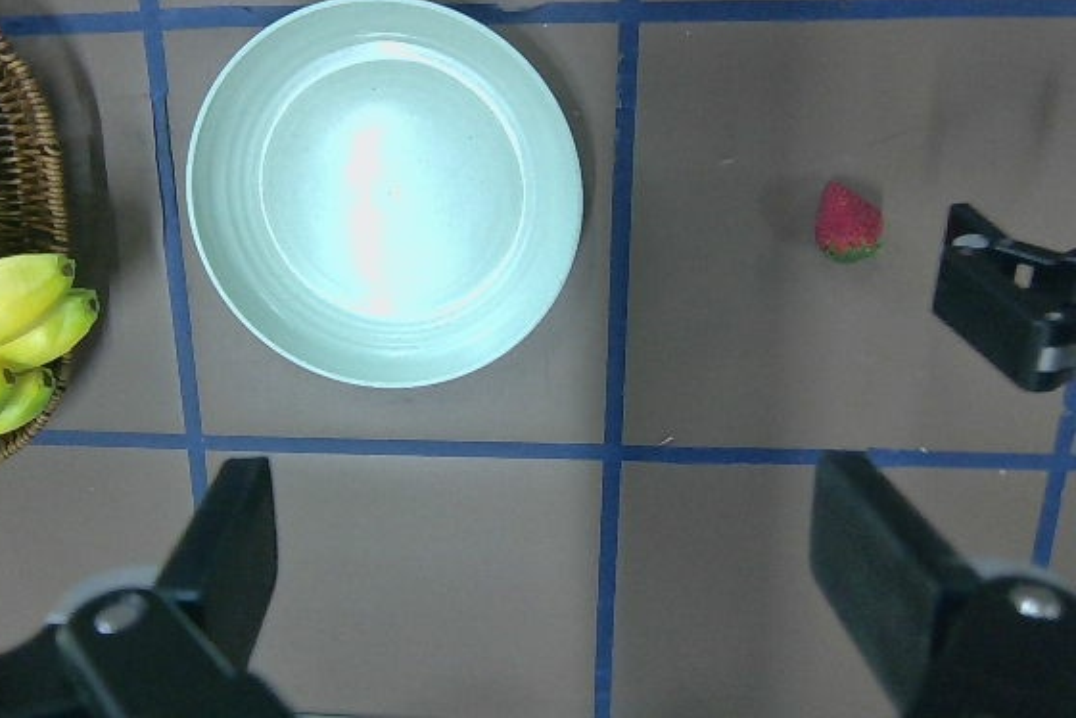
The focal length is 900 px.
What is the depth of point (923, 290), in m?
0.460
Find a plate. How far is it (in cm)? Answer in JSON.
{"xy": [382, 175], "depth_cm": 45.8}
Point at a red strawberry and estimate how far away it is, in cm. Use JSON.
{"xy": [848, 219], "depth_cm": 42.8}
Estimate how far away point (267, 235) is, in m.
0.469
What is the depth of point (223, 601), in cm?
11.7
